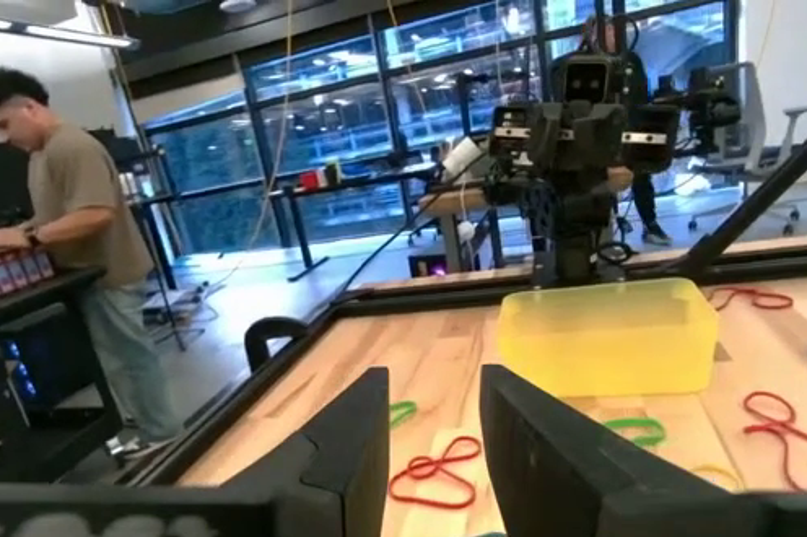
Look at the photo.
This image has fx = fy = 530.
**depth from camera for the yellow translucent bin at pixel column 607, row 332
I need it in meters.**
The distance between the lens and the yellow translucent bin at pixel column 607, row 332 is 0.455 m.

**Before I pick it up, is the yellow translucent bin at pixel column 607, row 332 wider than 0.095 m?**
yes

